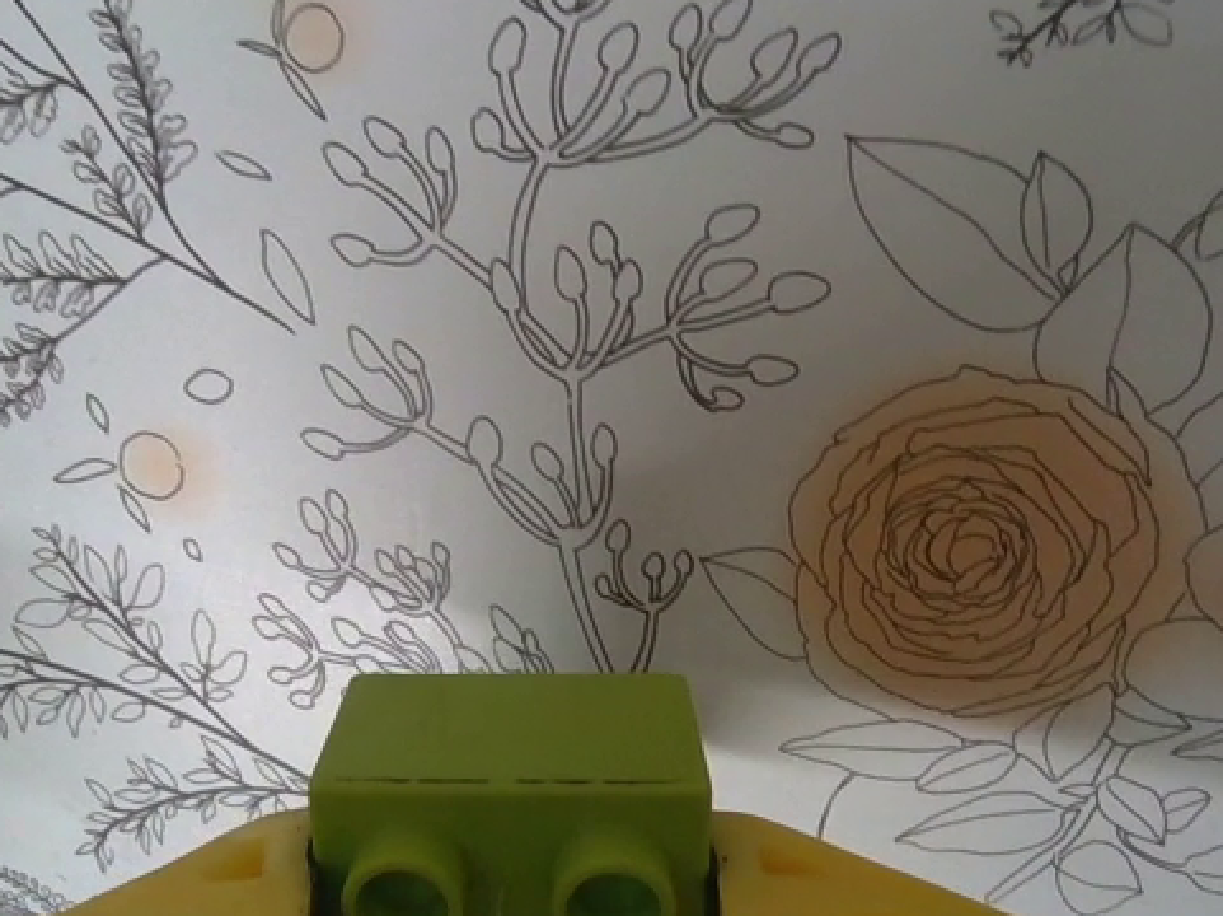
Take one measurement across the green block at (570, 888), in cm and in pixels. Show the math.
True span ≈ 3.1 cm
Edge pixels: (316, 888), (708, 888)
Span in the image = 708 - 316 = 392 px
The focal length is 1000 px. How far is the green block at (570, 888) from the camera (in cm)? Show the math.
Distance from the camera = focal length · true span / span in the image = 1000 · 3.1 / 392 = 7.9 cm
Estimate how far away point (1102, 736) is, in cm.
10.7
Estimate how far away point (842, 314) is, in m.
0.102
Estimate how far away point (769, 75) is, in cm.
9.7
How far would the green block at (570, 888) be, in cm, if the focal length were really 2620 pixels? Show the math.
Distance from the camera = focal length · true span / span in the image = 2620 · 3.1 / 392 = 20.7 cm
